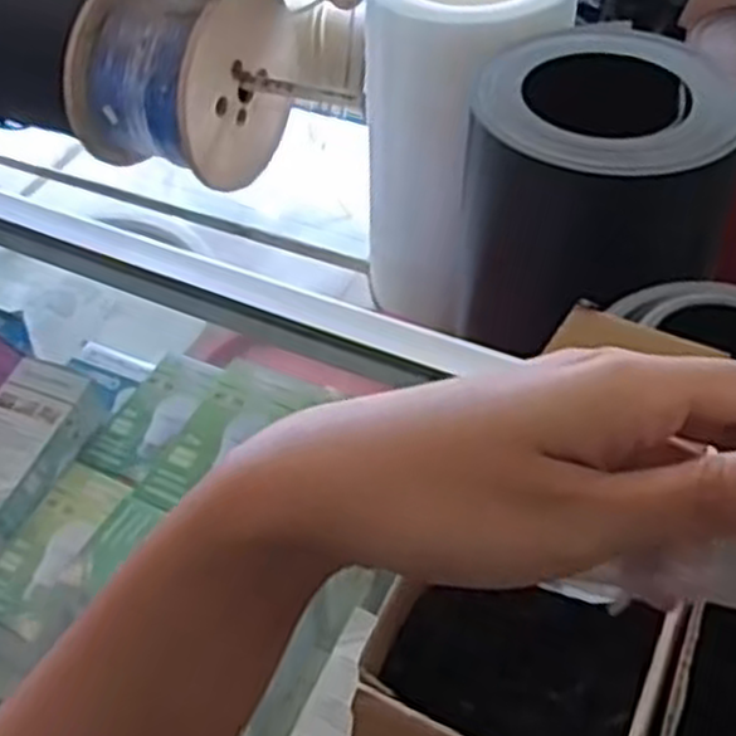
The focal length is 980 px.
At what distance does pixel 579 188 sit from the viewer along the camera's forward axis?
31.16 inches

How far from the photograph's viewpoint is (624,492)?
21.8 cm

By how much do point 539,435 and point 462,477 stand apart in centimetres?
1.9

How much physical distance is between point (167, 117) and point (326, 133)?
974mm

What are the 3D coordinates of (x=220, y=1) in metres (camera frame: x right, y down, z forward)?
(-0.225, -0.562, 1.426)

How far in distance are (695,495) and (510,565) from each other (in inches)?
1.66

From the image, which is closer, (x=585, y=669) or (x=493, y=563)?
(x=493, y=563)

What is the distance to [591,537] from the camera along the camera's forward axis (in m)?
0.22

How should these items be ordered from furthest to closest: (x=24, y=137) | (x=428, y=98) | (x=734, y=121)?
(x=24, y=137) > (x=428, y=98) > (x=734, y=121)

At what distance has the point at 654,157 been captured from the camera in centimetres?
77.8

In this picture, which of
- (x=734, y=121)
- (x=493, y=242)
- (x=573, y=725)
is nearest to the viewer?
(x=573, y=725)

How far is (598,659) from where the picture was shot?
361 millimetres

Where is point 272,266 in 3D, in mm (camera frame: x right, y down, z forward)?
(-226, -242, 2284)

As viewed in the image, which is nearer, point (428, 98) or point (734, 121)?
point (734, 121)

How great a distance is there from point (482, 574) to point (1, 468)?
0.40 m

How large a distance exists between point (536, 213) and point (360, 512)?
2.068 feet

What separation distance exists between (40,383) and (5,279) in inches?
22.02

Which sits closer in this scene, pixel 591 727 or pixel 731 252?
pixel 591 727

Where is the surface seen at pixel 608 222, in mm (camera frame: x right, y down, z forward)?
(198, -122, 813)

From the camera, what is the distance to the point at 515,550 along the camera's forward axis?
0.23 metres

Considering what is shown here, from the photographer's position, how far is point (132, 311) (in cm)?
104.1

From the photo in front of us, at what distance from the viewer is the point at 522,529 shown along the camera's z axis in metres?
0.22

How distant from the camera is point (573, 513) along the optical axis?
22.1 cm
